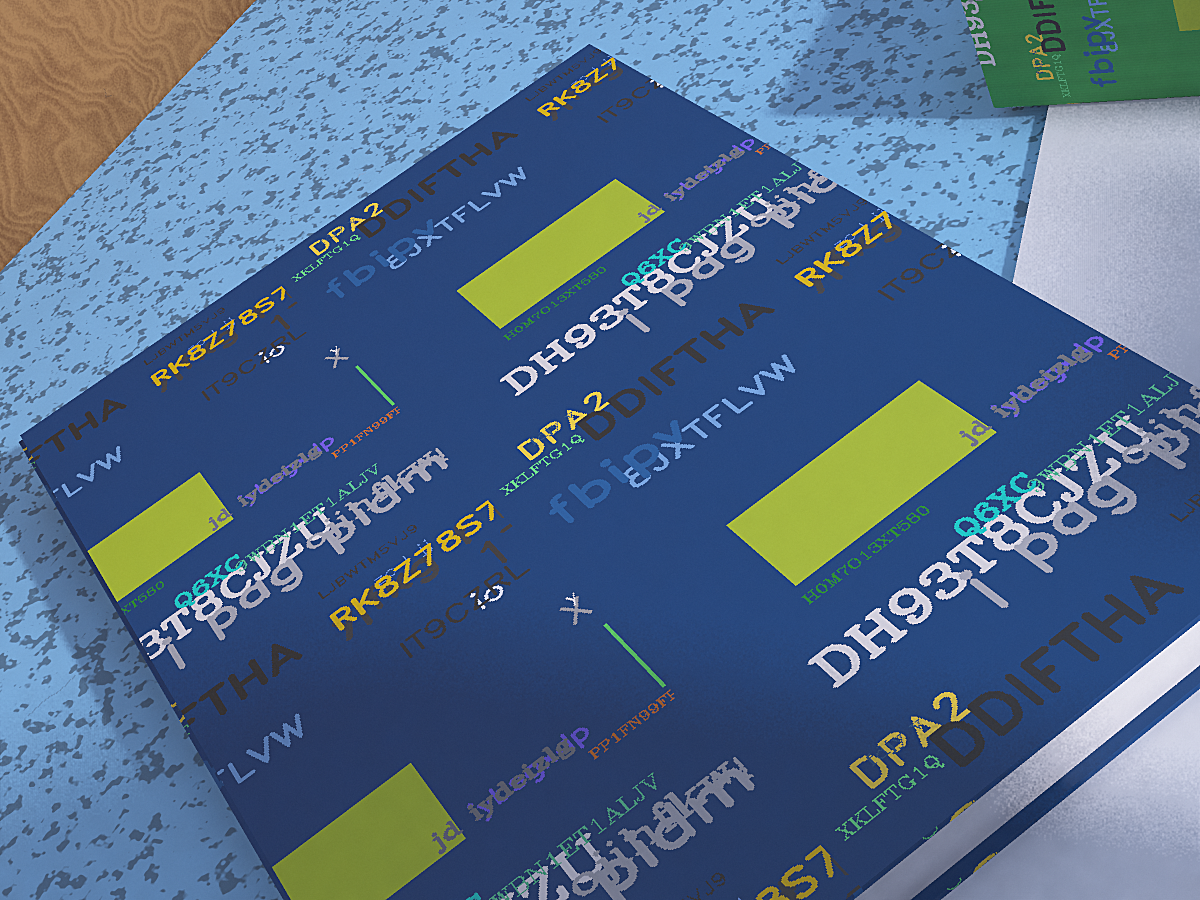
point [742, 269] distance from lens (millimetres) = 316
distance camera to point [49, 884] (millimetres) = 296
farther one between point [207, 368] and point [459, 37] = point [459, 37]
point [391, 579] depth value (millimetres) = 295
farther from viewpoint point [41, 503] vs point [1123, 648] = point [41, 503]
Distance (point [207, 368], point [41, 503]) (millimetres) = 46
